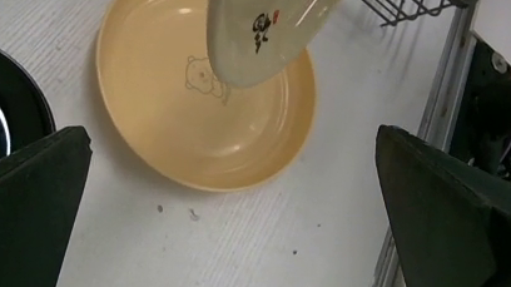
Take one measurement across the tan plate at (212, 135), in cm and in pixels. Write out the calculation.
Actual size ≈ 19.0 cm
Edge pixels: (111, 4), (288, 163)
Apparent size = √((288 − 111)² + (163 − 4)²) = 238 px
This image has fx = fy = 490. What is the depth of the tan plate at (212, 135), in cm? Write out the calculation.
Distance = focal length × actual size ÷ apparent size = 490 × 19.0 ÷ 238 = 39.1 cm
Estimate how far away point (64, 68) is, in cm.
36.1
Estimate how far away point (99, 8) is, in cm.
39.0
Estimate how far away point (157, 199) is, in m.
0.37
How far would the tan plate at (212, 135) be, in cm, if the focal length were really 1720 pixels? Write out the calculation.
Distance = focal length × actual size ÷ apparent size = 1720 × 19.0 ÷ 238 = 137.3 cm
